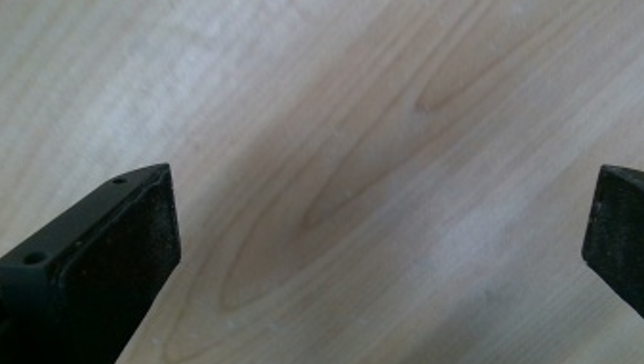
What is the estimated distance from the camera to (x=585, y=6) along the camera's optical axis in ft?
0.38

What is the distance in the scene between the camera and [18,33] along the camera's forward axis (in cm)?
11.9

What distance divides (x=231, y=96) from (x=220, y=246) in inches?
1.86

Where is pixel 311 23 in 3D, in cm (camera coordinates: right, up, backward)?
(-0.3, 4.5, -11.7)

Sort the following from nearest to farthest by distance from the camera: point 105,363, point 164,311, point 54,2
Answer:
point 105,363 < point 54,2 < point 164,311

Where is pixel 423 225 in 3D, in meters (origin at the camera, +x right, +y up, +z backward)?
(0.032, -0.014, -0.130)

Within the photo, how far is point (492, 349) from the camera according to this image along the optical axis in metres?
0.14

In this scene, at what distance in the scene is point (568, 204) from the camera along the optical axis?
0.13m

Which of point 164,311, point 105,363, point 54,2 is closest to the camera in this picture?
point 105,363

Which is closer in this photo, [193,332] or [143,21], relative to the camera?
[143,21]

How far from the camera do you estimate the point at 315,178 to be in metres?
0.13

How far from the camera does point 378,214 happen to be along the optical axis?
0.13 m

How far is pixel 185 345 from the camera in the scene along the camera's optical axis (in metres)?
0.14

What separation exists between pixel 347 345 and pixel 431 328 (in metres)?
0.03

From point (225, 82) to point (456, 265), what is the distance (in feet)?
0.30

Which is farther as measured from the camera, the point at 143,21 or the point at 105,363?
the point at 143,21

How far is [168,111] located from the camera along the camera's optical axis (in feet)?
0.40

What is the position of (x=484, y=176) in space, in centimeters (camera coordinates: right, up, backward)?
(5.1, 0.2, -12.6)

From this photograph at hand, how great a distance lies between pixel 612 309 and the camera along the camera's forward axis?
136 millimetres

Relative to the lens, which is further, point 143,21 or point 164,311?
point 164,311

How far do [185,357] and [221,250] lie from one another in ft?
0.13

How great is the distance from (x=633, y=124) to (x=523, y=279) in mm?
59

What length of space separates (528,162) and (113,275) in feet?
0.38
